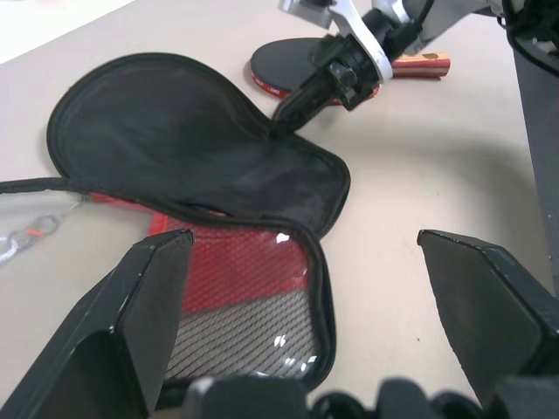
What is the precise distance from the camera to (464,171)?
0.323 metres

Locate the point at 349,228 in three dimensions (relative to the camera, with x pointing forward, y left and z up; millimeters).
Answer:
(272, -56, -14)

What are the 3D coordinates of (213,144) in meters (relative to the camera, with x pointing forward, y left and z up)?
(0.315, 0.060, 0.061)

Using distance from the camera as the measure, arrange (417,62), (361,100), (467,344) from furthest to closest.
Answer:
(417,62), (361,100), (467,344)

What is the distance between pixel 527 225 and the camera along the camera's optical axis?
0.930 ft

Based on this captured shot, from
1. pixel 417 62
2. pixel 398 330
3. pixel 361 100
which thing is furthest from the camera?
pixel 417 62

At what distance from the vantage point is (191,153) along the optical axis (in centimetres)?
30.3

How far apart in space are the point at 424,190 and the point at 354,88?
10.9 cm

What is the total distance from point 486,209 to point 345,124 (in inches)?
6.21

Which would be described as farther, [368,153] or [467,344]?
[368,153]

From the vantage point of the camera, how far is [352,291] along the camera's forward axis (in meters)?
0.236

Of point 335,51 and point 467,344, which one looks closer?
point 467,344

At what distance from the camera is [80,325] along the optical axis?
0.193 ft

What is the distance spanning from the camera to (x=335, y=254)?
0.256m

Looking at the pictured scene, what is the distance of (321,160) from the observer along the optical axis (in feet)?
1.026

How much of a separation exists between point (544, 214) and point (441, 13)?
191 mm

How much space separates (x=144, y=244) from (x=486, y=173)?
337 millimetres

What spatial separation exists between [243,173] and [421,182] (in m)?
0.160

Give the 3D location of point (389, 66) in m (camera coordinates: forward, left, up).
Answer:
(0.276, -0.089, 0.117)

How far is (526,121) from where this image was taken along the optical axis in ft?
1.259

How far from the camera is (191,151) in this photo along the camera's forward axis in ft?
1.000

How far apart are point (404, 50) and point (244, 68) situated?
0.211 metres

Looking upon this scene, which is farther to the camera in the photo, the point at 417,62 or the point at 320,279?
the point at 417,62
